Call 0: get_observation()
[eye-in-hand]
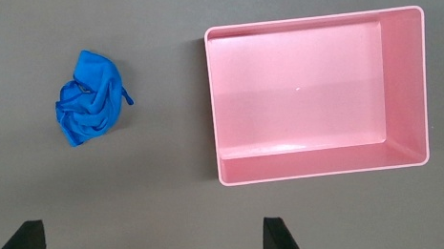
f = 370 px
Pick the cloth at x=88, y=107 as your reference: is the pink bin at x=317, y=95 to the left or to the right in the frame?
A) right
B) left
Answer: A) right
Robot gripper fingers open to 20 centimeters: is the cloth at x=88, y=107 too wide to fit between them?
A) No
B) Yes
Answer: A) No
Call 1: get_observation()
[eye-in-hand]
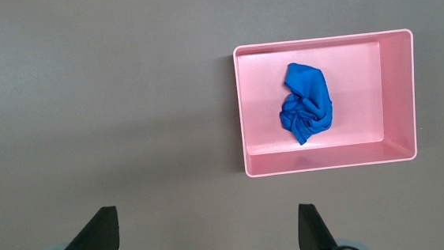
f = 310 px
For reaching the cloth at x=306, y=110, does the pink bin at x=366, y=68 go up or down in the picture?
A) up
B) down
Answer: B) down
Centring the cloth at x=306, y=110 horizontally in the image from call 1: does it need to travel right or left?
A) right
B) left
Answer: B) left
